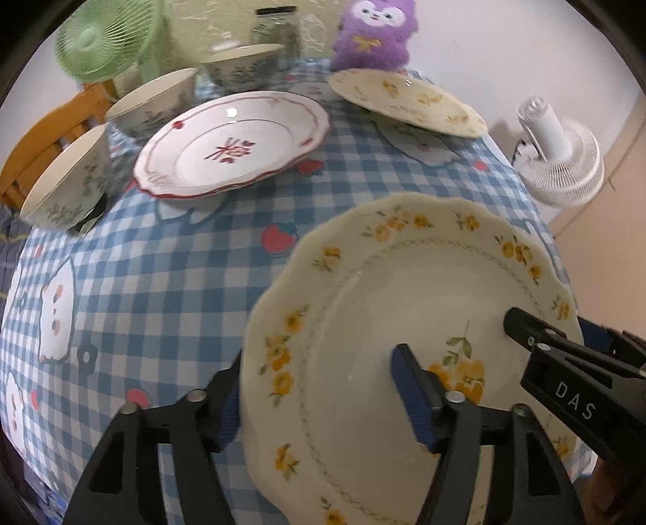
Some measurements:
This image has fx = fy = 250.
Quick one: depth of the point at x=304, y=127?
7.5 inches

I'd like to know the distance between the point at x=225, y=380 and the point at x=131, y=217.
7.2 inches

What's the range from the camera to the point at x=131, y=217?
6.5 inches

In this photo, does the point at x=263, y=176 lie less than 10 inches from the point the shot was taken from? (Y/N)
Y

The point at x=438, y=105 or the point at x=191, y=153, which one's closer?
The point at x=191, y=153

